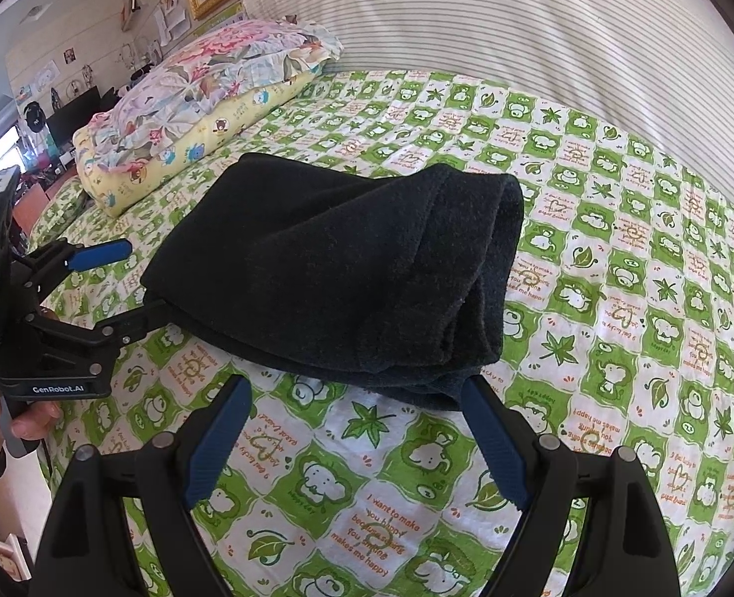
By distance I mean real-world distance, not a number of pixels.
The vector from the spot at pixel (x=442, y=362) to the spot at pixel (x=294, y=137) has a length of 15.2 in.
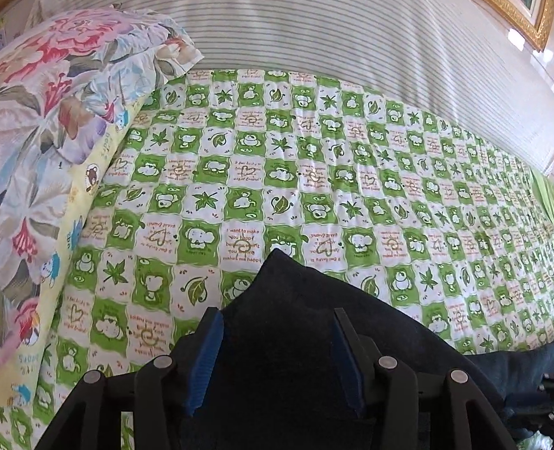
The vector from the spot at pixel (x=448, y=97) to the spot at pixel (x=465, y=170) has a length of 5.8 in.
